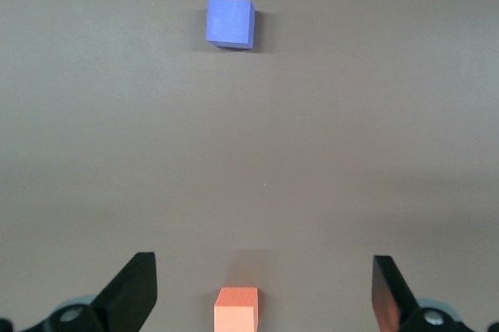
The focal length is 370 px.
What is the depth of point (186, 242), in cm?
60.4
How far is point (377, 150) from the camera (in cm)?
58.8
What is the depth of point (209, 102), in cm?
58.3
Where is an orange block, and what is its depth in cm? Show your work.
Pixel: (238, 315)
Opposite edges: (213, 316), (258, 316)
Size in pixels = 258 − 213 = 45 px
Physical size ≈ 6.8 cm
Distance = focal length × physical size / size in pixels = 370 × 6.8 / 45 = 55.9 cm
